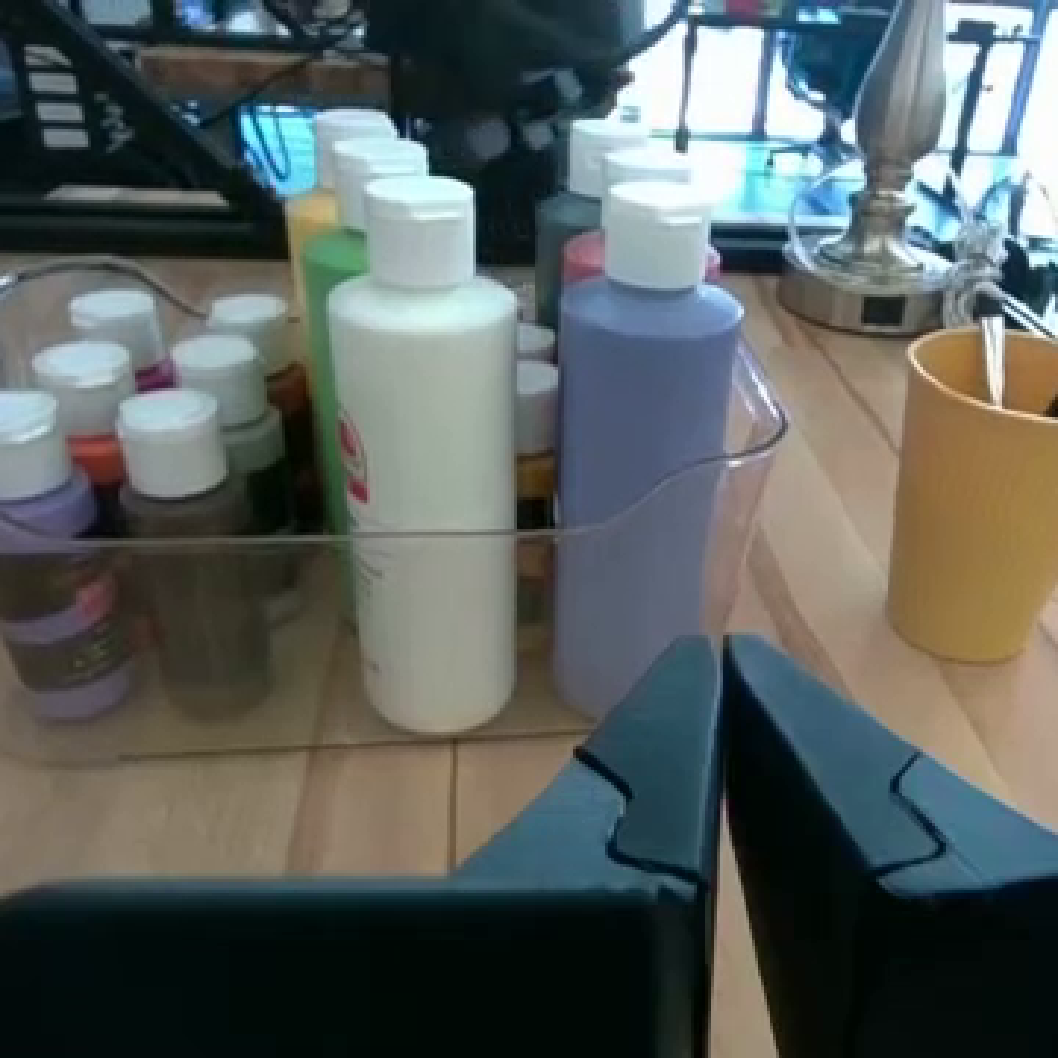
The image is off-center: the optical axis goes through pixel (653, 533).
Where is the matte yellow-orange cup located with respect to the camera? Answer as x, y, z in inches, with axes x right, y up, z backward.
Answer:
[4.5, 0.6, -11.9]
